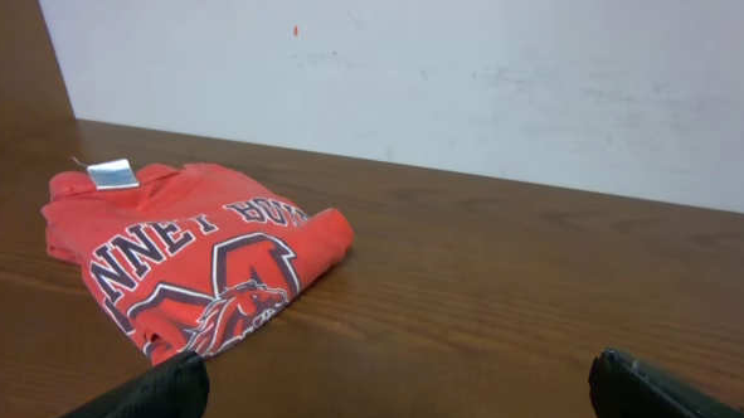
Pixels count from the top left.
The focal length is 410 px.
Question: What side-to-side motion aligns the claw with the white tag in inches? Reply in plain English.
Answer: Approximately 10.4 inches to the left.

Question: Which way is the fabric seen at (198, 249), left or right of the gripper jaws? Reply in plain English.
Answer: From what I can see, left.

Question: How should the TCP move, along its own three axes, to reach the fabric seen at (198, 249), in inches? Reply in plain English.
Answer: The gripper should go 6.1 inches to the left, 3.2 inches down and 7.9 inches forward.

